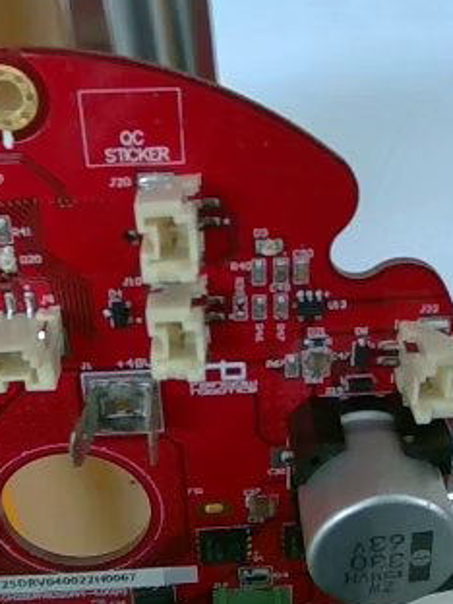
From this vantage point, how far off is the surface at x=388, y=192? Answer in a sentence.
The depth of the surface at x=388, y=192 is 8.7 in.

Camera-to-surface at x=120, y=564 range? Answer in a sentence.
In this image, the depth of the surface at x=120, y=564 is roughly 4.5 in.

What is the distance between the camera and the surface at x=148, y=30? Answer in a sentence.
The distance from the camera to the surface at x=148, y=30 is 7.4 in.

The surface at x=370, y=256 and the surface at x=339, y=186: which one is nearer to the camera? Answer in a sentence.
In the depth comparison of the surface at x=370, y=256 and the surface at x=339, y=186, the closer one is the surface at x=339, y=186.

